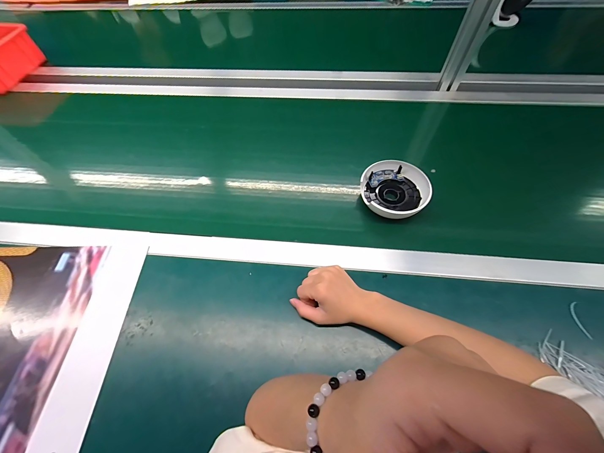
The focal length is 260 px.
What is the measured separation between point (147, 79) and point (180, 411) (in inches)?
33.14

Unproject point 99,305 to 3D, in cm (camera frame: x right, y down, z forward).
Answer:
(-31.5, 12.3, 39.7)

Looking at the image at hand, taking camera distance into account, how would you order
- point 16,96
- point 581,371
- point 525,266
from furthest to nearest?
point 16,96
point 525,266
point 581,371

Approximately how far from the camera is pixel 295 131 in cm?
73.7

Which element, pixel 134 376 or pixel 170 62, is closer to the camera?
pixel 134 376

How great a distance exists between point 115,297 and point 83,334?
61mm

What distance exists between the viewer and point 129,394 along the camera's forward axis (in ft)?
1.086

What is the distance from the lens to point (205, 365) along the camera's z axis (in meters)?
0.343

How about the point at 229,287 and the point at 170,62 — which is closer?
the point at 229,287

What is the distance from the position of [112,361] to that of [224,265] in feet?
0.634

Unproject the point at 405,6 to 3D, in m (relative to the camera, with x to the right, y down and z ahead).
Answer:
(0.366, -0.774, 0.902)

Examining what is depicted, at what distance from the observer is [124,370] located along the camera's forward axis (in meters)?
0.345

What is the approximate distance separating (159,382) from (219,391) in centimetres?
8.3

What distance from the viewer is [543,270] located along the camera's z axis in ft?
1.303

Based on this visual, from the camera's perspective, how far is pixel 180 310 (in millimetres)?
382

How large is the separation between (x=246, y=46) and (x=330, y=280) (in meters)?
1.429

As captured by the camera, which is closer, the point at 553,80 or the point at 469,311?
the point at 469,311

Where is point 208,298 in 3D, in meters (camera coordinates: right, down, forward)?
(-0.142, 0.109, 0.389)

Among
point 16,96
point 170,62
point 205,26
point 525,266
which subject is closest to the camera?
point 525,266

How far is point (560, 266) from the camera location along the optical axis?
15.50 inches

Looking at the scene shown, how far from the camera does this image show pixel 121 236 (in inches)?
17.90

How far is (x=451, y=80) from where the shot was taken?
60.7 centimetres

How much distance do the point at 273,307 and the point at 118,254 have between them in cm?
28.5
